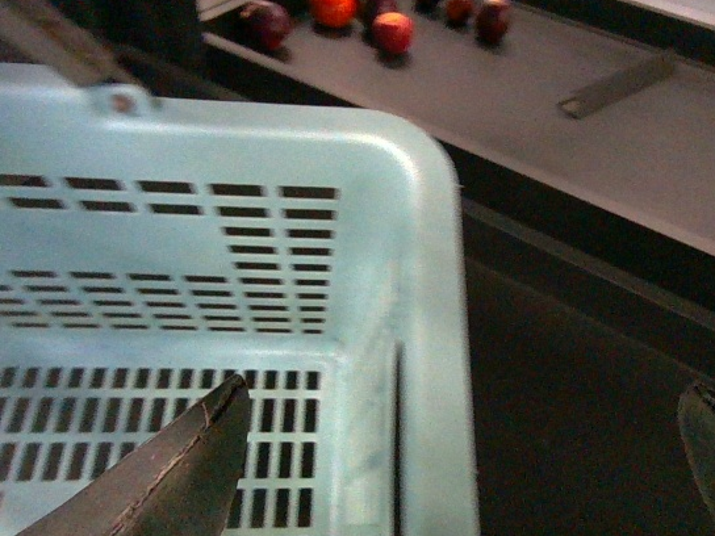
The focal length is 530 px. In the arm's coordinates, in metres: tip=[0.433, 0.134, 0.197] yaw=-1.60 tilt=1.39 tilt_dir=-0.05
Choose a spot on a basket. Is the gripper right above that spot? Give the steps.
Basket: pixel (191, 242)
Going straight down, the gripper lands at: (421, 516)
Gap right in the image ≈ -0.110 m
Gap up in the image ≈ 0.146 m
Image right, in the arm's axes = (cos(yaw), sin(yaw)) = (cos(-1.60), sin(-1.60)) = (-0.029, -1.000)
Image up, in the arm's axes = (-sin(yaw), cos(yaw)) = (1.000, -0.029)
Move = gap right × image right + gap up × image up = -0.110 × (-0.029, -1.000) + 0.146 × (1.000, -0.029) = (0.149, 0.106) m
New position = tip + move = (0.433, 0.134) + (0.149, 0.106) = (0.582, 0.240) m
Length of the move = √(0.149² + 0.106²) = 0.183 m
Lined up (within 0.02 m)? 0.183 ≥ 0.02, so no
